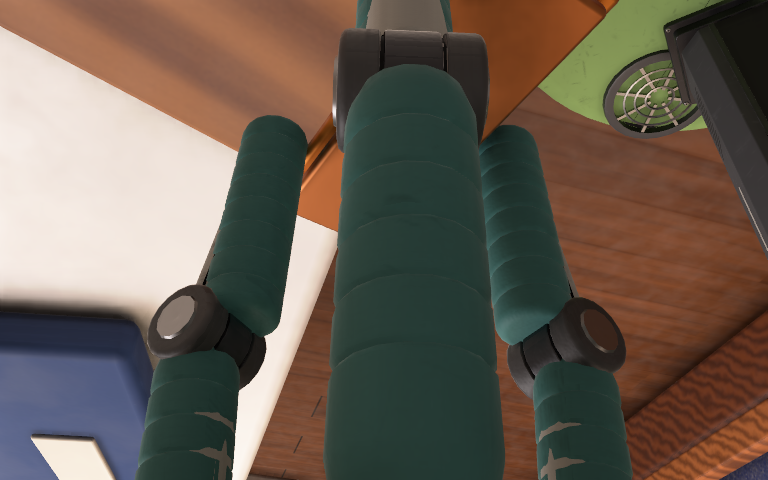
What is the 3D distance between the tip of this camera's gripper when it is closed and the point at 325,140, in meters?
0.020

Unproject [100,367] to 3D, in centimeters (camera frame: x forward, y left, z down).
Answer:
(37.2, 15.5, 7.0)

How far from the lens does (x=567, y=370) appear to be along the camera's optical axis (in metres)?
0.109

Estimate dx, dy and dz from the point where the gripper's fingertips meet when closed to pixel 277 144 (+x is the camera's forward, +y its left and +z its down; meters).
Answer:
(0.007, 0.023, 0.003)

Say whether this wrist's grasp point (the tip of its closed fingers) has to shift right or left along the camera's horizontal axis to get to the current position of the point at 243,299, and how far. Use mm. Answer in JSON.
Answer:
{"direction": "left", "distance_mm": 25}

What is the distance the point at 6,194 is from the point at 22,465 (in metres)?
0.255

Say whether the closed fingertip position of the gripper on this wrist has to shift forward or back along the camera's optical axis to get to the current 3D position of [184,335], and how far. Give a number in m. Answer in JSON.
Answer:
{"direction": "back", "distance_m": 0.021}

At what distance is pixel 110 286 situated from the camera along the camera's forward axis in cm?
36.3

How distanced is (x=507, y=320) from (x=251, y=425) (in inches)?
15.90

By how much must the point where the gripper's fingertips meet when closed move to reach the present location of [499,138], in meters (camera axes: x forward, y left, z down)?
(0.011, -0.022, 0.001)

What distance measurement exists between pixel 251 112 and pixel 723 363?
1617 millimetres

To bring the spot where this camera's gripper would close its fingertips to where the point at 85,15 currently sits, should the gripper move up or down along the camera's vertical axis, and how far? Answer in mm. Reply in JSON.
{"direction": "up", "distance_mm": 54}

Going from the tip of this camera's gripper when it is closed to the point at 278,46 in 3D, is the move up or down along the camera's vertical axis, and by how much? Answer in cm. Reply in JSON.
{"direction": "up", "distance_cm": 4.5}

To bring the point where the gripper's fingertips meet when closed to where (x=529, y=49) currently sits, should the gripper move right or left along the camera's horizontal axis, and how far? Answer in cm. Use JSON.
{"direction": "right", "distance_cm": 2.4}

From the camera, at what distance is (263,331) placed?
0.118 meters

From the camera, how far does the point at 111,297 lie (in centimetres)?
37.1

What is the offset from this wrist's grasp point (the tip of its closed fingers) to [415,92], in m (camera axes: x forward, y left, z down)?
(-0.064, -0.001, 0.008)

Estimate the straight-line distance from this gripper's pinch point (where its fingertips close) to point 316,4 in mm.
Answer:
113

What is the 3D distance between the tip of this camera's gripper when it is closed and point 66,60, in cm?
16.7

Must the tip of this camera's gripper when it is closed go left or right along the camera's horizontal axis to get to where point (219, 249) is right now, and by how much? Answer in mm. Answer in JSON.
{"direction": "left", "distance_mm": 31}
